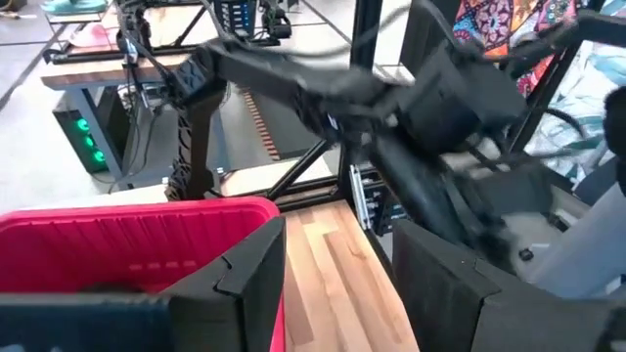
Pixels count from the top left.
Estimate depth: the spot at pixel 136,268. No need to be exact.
23 inches

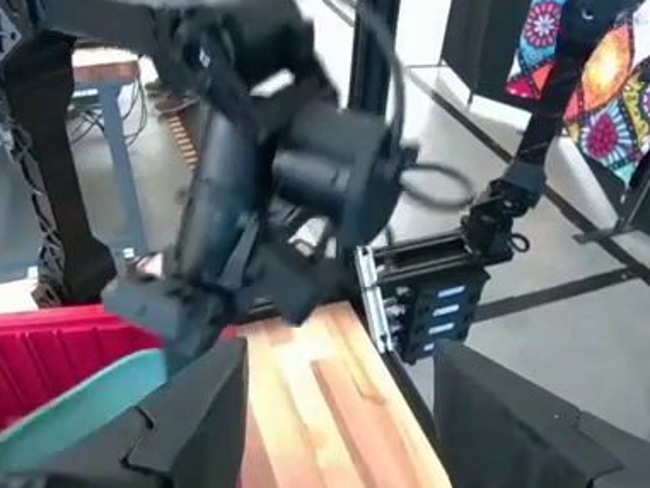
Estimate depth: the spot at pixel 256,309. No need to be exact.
30 inches

